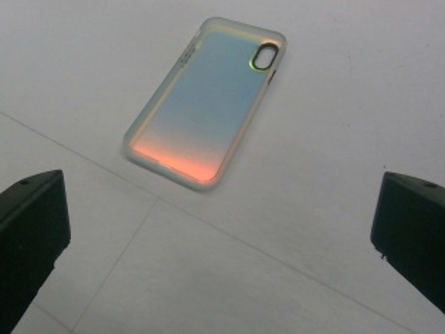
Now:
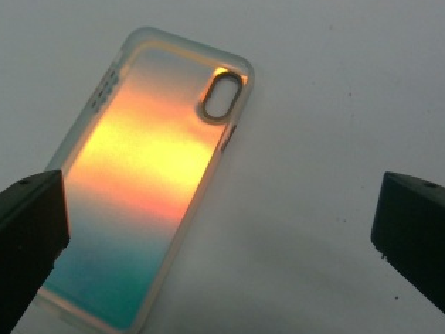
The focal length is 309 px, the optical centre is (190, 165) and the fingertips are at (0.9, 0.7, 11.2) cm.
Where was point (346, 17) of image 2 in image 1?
[345, 14]
